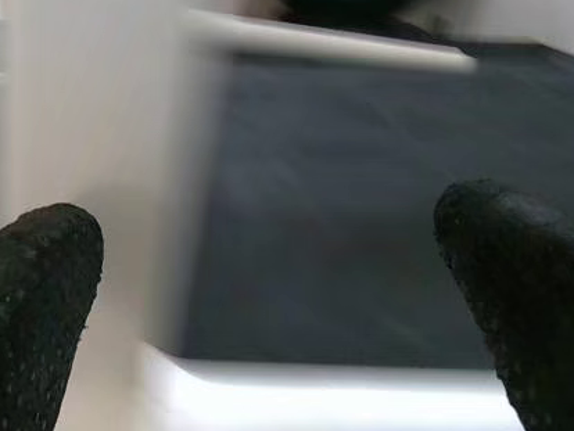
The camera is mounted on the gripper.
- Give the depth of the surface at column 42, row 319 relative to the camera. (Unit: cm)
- 7.2 cm
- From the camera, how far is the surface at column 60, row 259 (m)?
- 0.080 m
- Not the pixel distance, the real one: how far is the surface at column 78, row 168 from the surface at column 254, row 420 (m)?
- 0.137 m
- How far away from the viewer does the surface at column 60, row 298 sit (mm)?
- 79 mm
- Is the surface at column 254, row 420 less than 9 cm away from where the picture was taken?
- no
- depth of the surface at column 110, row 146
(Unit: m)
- 0.103 m
